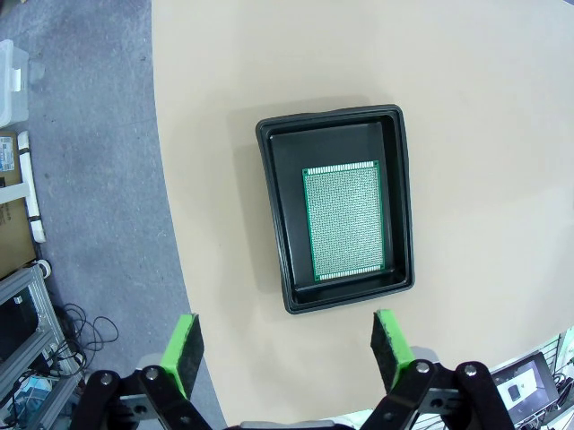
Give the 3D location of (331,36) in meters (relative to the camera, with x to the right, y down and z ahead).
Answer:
(0.044, -0.182, 0.285)

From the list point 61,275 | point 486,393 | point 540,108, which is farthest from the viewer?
point 61,275

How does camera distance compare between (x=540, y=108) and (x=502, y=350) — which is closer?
(x=540, y=108)

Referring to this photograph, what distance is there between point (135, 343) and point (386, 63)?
4.808ft

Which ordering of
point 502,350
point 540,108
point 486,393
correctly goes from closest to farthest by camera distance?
point 486,393 → point 540,108 → point 502,350

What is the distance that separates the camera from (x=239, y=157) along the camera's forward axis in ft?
0.999

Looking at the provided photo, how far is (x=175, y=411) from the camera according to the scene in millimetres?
79

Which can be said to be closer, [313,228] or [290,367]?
[313,228]

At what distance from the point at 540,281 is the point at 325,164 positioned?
1.281ft

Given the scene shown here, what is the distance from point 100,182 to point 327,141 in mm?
1116

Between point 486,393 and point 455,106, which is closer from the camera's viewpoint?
point 486,393

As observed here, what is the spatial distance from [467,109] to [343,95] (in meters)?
0.150

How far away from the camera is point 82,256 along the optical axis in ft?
3.847

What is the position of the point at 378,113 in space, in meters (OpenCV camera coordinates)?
(0.084, -0.098, 0.281)

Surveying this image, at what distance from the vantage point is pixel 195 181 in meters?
0.305

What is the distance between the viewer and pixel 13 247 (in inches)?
37.93

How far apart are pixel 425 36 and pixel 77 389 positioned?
6.212ft

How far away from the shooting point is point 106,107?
104.9cm

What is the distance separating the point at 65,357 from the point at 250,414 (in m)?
1.233

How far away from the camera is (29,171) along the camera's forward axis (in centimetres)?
102.6

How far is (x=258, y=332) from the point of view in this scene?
35.0 cm

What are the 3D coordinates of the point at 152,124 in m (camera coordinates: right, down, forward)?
(-0.495, -0.350, 1.086)

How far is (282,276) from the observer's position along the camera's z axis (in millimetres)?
304
